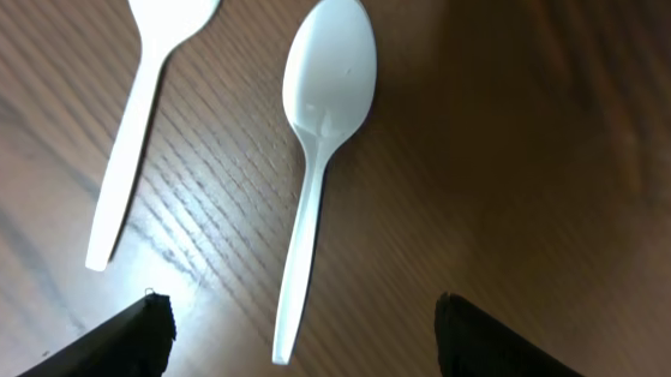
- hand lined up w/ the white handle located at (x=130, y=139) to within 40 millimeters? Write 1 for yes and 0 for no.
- 0
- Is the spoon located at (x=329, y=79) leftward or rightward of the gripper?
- right
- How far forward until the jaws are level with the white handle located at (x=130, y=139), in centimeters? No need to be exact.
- around 9 centimeters
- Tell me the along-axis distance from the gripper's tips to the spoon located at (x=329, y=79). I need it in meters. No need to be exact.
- around 0.09 meters
